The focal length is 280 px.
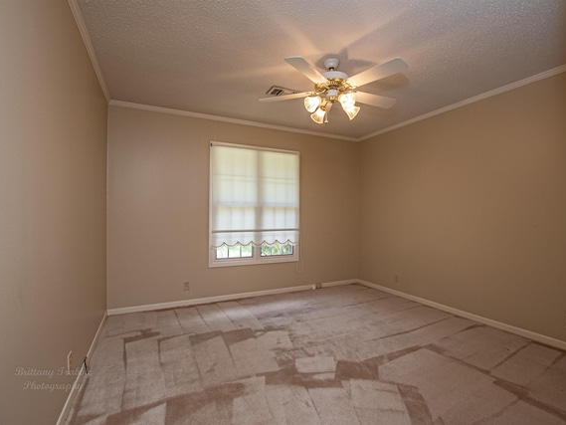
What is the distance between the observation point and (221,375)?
7.41 feet

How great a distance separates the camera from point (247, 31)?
221 cm

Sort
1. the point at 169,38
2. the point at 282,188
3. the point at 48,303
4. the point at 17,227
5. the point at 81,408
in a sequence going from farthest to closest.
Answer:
the point at 282,188 > the point at 169,38 > the point at 81,408 > the point at 48,303 > the point at 17,227

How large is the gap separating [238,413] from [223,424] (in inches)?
4.7

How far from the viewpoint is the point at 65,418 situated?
5.84ft

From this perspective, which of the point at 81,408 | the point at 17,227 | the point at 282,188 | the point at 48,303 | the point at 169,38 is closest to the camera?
the point at 17,227

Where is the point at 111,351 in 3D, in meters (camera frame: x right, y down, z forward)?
(-1.57, 1.29, 2.66)

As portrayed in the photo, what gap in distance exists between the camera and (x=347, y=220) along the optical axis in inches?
204

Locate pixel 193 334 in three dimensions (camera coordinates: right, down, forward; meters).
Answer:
(-0.94, 1.29, 3.01)

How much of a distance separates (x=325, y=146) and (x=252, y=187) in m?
1.60

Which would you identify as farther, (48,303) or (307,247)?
(307,247)

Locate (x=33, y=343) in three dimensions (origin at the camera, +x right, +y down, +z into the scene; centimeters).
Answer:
(-116, 61, 136)

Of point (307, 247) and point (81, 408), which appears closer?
point (81, 408)

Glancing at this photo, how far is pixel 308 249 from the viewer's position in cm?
483

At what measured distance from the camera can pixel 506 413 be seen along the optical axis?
1.79 m

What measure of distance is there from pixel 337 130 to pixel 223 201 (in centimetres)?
230

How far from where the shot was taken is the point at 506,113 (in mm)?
3044

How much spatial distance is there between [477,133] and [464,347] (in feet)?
7.96

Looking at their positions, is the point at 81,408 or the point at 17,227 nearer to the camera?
the point at 17,227

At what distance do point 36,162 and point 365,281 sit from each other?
4.81m

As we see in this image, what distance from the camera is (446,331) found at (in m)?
3.02

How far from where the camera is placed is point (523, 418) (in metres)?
1.74

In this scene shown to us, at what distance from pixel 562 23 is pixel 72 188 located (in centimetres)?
377
